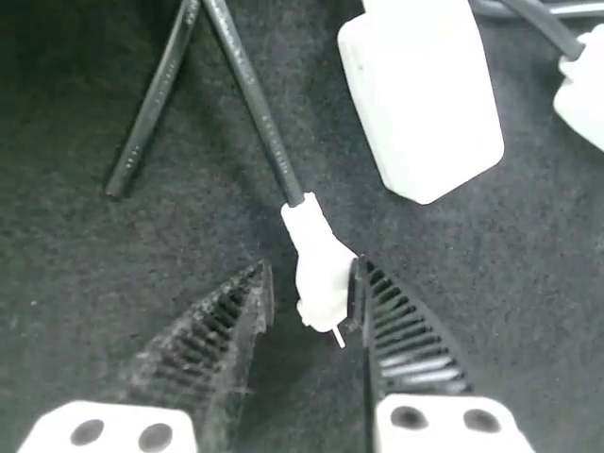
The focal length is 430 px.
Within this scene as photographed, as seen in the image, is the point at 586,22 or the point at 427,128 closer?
the point at 427,128

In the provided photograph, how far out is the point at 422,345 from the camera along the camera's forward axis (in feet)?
0.302

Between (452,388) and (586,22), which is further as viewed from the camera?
(586,22)

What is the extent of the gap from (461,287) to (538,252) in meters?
0.034

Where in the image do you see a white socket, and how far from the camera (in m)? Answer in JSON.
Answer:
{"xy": [420, 95], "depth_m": 0.111}

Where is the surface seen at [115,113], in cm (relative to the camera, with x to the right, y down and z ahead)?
(-4.4, -2.6, 10.3)

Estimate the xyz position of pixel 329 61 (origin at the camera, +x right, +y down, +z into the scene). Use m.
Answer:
(0.009, -0.043, 0.117)

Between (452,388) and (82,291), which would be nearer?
(452,388)

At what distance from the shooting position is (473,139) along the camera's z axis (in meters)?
0.118

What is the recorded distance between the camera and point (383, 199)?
0.437 feet

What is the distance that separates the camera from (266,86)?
11.3cm

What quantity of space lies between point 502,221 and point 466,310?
34 millimetres

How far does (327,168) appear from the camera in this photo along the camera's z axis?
125 millimetres

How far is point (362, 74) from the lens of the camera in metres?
0.112

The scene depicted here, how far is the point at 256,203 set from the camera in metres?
0.121

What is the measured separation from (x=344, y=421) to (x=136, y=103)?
12.2cm

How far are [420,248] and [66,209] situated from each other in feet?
0.344

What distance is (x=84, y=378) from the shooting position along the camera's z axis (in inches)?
4.66
